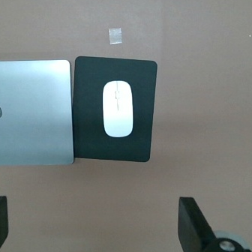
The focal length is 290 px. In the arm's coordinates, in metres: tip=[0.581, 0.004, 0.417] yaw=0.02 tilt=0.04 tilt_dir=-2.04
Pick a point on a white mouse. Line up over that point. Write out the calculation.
White mouse: pixel (118, 108)
Going straight down, the gripper lands at: (111, 98)
Offset right in the image ≈ 0.014 m
Offset up in the image ≈ -0.020 m
Image right, in the arm's axes = (cos(yaw), sin(yaw)) = (cos(0.02), sin(0.02)) = (1.000, 0.020)
Image up, in the arm's axes = (-sin(yaw), cos(yaw)) = (-0.020, 1.000)
Move = offset right × image right + offset up × image up = 0.014 × (1.000, 0.020) + (-0.020) × (-0.020, 1.000) = (0.014, -0.020) m
New position = tip + move = (0.581, 0.004) + (0.014, -0.020) = (0.595, -0.016) m
Distance to move = √(0.014² + (-0.020)²) = 0.024 m
Lined up before the move (within 0.02 m)? 0.024 ≥ 0.02, so no
